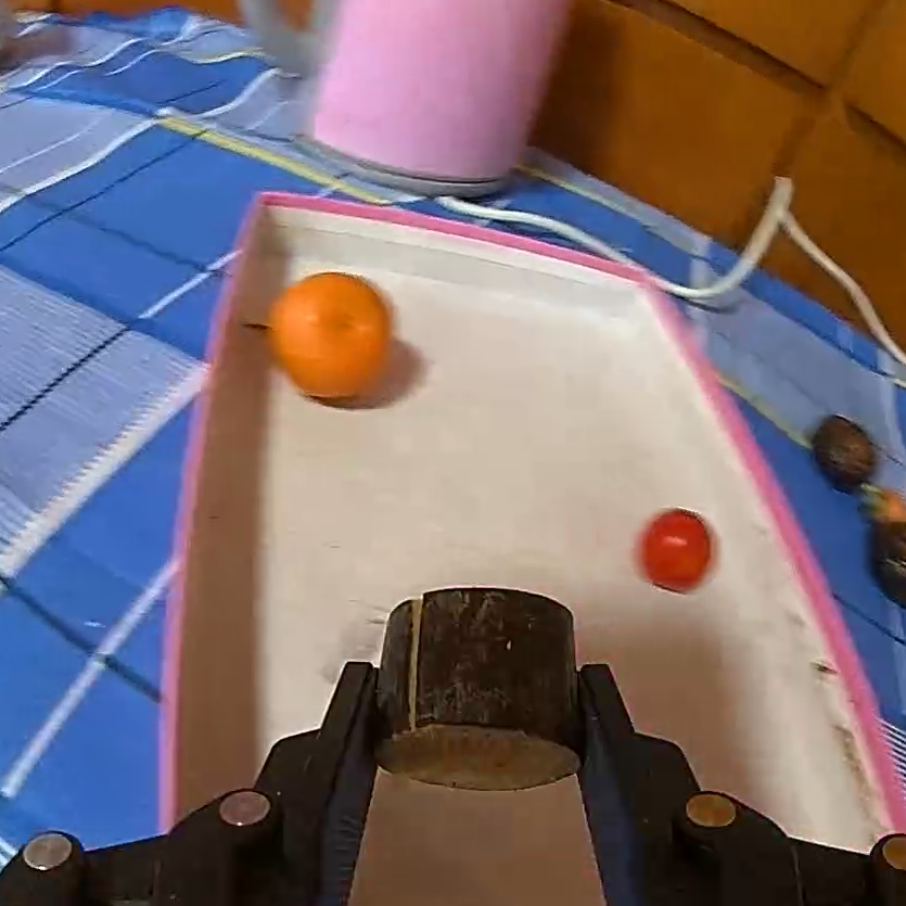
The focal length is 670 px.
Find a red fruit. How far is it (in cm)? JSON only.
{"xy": [674, 550], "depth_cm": 20.1}
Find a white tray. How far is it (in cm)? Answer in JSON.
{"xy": [547, 408], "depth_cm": 25.6}
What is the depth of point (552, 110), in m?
0.461
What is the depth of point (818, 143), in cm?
41.4
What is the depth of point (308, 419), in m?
0.212
